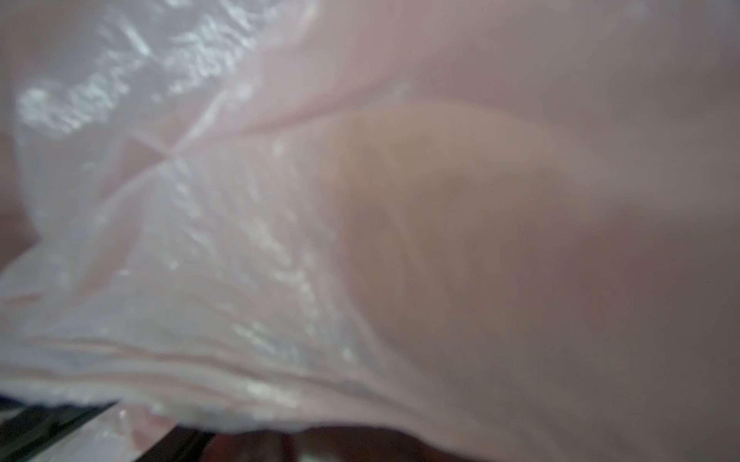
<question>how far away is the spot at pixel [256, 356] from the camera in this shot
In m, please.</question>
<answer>approximately 0.098 m</answer>
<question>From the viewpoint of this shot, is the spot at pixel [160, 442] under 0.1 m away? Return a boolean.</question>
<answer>true</answer>
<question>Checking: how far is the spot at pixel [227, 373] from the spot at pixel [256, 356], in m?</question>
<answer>approximately 0.014 m</answer>
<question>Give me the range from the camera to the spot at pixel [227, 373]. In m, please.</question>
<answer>approximately 0.084 m</answer>
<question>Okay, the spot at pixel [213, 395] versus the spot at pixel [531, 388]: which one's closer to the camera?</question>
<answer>the spot at pixel [213, 395]</answer>
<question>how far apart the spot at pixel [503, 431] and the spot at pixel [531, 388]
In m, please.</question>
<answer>approximately 0.023 m</answer>
